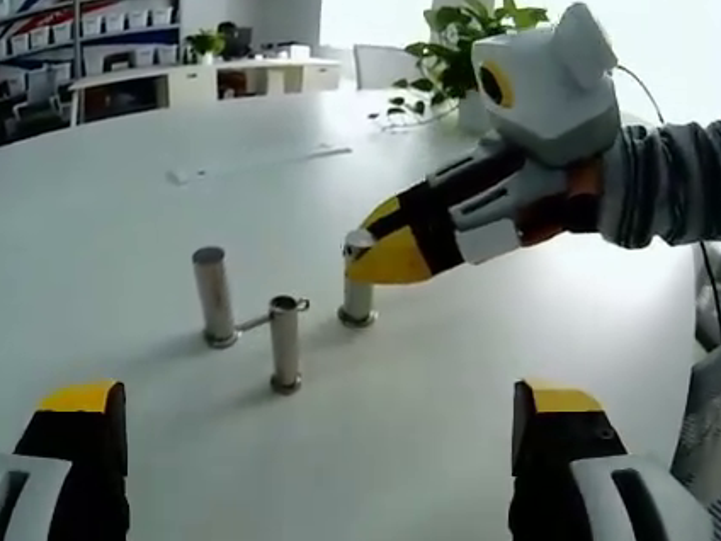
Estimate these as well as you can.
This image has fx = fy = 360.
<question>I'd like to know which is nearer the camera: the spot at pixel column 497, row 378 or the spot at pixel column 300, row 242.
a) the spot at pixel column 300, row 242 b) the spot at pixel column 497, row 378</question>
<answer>b) the spot at pixel column 497, row 378</answer>
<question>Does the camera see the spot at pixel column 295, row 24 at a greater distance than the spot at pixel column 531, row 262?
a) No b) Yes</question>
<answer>b) Yes</answer>
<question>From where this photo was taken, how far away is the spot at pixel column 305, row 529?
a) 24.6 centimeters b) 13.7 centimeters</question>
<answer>b) 13.7 centimeters</answer>
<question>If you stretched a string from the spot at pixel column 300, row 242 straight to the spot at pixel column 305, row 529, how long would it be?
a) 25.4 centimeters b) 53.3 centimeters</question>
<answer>a) 25.4 centimeters</answer>
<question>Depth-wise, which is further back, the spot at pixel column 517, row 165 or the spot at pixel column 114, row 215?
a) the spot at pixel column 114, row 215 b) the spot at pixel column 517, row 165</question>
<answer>a) the spot at pixel column 114, row 215</answer>
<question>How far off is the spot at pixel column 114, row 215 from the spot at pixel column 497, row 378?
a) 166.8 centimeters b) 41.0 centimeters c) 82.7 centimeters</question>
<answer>b) 41.0 centimeters</answer>
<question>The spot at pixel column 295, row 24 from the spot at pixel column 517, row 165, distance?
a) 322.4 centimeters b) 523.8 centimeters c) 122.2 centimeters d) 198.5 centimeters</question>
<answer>b) 523.8 centimeters</answer>
